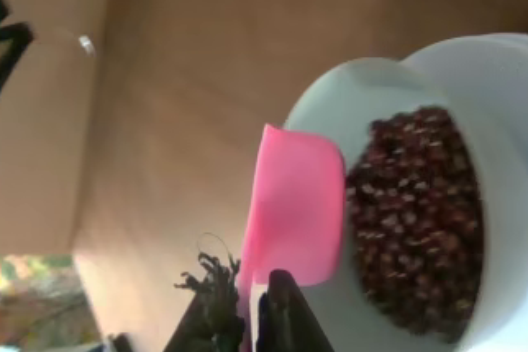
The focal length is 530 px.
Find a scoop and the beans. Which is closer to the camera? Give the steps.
Scoop: pixel (294, 202), depth ≈ 10.9 cm
Beans: pixel (415, 216), depth ≈ 21.9 cm
Compare the depths: 10.9 < 21.9
Closer: scoop
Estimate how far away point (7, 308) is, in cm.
240.6
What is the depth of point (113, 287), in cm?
72.8
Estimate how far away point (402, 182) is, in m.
0.23
